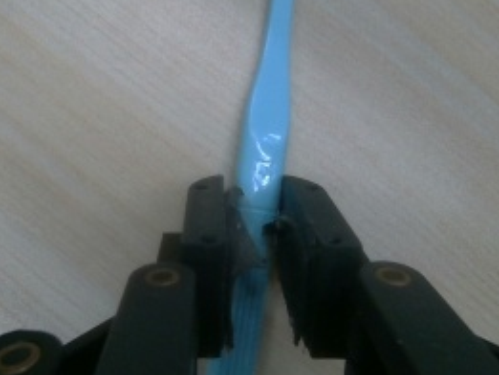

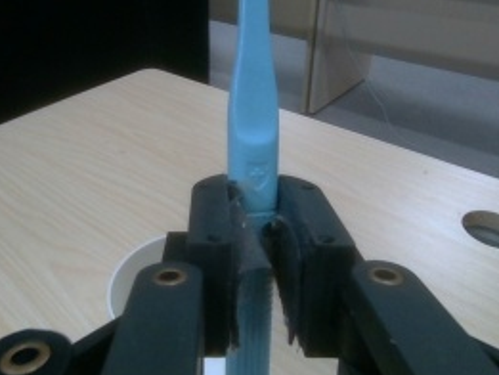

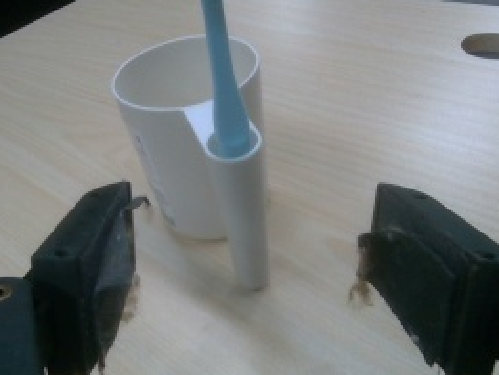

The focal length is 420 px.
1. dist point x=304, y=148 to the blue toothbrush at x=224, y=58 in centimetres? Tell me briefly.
roughly 18.2 cm
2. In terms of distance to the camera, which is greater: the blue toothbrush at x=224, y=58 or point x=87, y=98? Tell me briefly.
That would be point x=87, y=98.
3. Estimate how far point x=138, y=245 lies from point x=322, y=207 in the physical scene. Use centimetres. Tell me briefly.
Roughly 11.7 cm.
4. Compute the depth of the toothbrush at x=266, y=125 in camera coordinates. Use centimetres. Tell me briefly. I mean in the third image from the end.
Depth: 11.7 cm.
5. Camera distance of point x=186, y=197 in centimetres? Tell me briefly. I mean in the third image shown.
Its depth is about 21.9 cm.
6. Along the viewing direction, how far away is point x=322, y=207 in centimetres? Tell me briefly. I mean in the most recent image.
It's about 26.4 cm away.
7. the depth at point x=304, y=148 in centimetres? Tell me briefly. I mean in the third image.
30.5 cm from the camera.
